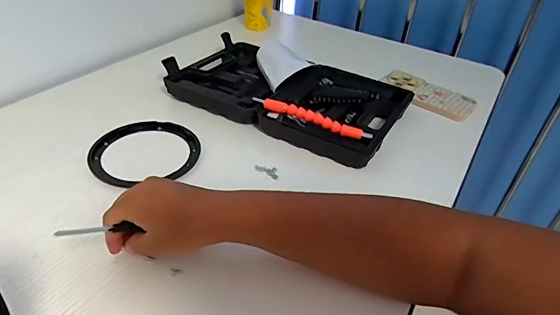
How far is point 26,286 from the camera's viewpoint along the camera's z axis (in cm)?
34.9

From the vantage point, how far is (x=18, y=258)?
14.69 inches

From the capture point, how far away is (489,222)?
0.34 m

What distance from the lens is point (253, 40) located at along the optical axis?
3.137ft

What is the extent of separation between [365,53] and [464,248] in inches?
30.81

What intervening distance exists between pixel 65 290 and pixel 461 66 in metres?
0.86

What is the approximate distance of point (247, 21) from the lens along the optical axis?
3.030 ft

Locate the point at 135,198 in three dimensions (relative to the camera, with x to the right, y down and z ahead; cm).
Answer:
(-12.0, 3.4, 33.3)

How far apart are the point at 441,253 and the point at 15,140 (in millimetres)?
538

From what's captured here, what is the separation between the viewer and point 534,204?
3.382ft

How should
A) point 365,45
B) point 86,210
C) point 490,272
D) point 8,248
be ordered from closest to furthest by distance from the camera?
point 490,272 < point 8,248 < point 86,210 < point 365,45

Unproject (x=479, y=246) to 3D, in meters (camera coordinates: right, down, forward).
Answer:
(0.157, 0.070, 0.315)

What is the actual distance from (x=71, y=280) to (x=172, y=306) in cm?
9.7

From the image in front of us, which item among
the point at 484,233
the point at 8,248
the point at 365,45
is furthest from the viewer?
the point at 365,45

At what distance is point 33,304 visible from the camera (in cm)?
33.6

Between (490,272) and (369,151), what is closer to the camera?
(490,272)

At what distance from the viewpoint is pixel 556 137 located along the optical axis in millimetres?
936

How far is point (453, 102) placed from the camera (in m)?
0.66

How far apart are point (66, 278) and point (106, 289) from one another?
0.04 meters

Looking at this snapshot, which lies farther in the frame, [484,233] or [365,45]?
[365,45]

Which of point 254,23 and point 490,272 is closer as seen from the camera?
point 490,272

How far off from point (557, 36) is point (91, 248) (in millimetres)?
886

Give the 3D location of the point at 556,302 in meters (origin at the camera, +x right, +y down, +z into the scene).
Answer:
(0.181, 0.095, 0.262)
